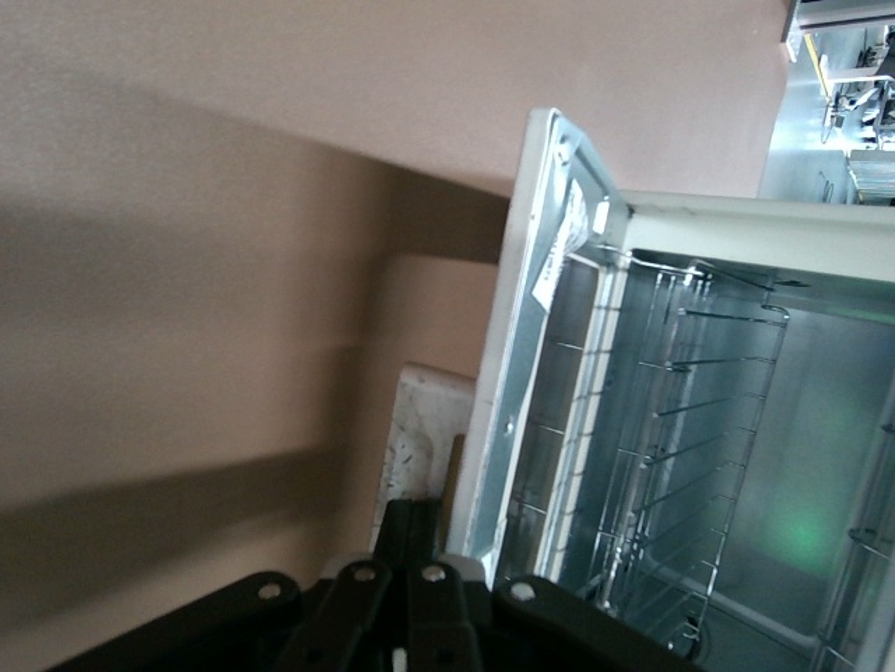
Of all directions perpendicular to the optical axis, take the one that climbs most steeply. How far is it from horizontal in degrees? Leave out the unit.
50
